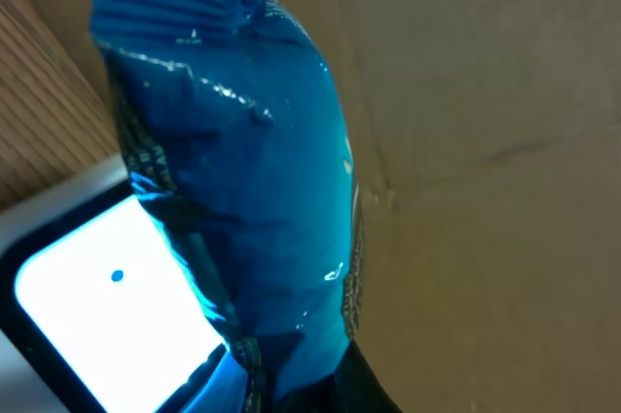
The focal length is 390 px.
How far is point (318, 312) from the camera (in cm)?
6.5
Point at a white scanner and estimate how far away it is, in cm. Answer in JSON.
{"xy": [92, 298], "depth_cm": 11.4}
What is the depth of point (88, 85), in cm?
21.6
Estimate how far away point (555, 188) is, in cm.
19.7
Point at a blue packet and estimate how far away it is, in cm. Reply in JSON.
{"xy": [255, 184], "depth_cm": 5.7}
